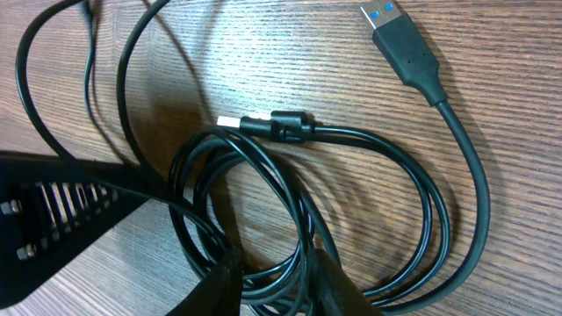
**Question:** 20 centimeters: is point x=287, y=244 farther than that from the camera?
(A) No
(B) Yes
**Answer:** A

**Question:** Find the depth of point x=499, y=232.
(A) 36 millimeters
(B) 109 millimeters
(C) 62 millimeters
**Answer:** B

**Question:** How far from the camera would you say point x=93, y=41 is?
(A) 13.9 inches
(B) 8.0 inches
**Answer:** B

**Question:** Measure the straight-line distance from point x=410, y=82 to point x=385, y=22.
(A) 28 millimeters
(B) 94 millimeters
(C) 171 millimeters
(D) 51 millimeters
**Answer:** A

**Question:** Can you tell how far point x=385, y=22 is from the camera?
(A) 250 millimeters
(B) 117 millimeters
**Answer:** B

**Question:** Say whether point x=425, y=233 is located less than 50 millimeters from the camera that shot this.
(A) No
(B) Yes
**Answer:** A

